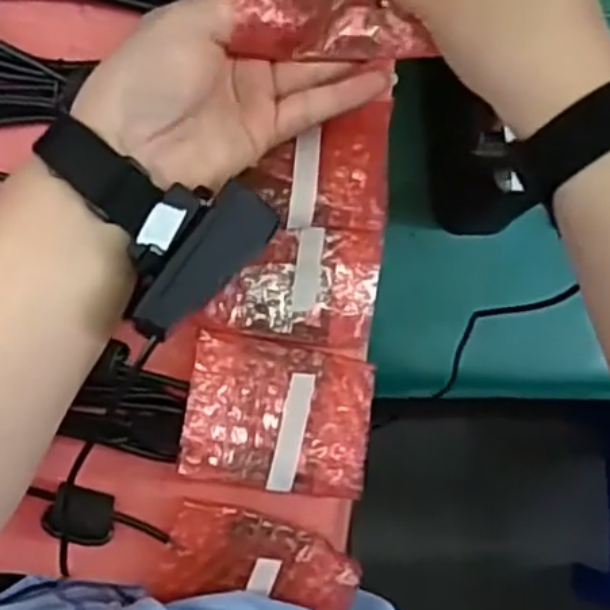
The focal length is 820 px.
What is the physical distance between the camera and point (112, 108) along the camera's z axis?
1.059ft

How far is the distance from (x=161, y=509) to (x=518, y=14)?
0.931 feet

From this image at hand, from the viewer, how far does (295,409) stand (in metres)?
0.41

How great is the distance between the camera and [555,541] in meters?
1.27

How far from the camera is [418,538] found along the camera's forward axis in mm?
1302

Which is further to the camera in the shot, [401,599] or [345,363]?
[401,599]

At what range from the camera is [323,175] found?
407mm

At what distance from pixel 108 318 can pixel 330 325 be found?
0.13 meters

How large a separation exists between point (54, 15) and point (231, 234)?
17.3 centimetres

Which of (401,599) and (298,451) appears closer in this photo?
(298,451)

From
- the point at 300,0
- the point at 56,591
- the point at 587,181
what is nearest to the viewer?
the point at 587,181

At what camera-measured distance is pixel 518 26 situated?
31.1 centimetres

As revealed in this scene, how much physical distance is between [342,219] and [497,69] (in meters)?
0.12

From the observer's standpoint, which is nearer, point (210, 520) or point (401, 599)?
point (210, 520)

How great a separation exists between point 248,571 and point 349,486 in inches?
2.74

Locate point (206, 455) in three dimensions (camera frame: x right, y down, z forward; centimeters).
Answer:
(-4.8, 7.2, 39.4)

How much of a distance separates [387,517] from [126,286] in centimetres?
103.7

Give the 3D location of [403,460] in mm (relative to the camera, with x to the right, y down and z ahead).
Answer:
(149, 238, 1289)

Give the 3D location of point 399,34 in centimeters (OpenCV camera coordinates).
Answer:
(4.1, -11.8, 35.6)

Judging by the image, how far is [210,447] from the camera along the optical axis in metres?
0.40

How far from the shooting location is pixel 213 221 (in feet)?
1.06

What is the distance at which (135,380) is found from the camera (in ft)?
1.32

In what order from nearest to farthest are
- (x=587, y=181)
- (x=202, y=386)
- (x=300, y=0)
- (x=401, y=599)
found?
(x=587, y=181)
(x=300, y=0)
(x=202, y=386)
(x=401, y=599)
